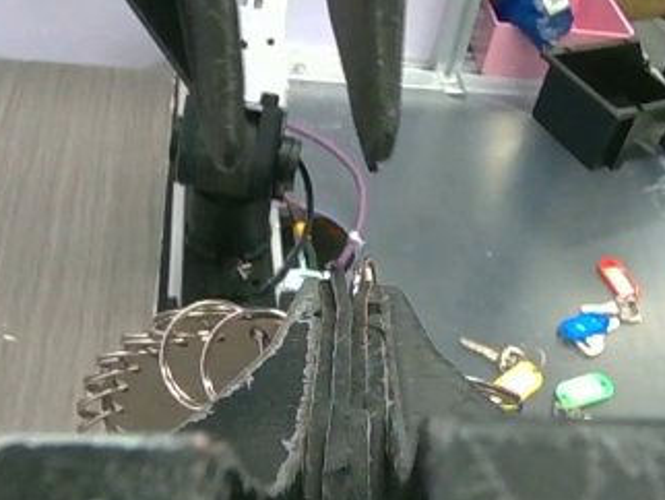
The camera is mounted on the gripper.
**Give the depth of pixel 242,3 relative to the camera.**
510 millimetres

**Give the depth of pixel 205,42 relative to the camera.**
172 millimetres

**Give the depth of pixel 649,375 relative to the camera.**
626 millimetres

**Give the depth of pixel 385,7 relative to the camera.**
177 millimetres

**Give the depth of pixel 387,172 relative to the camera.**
762 millimetres

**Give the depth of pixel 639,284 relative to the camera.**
701 millimetres

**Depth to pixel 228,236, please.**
609 millimetres

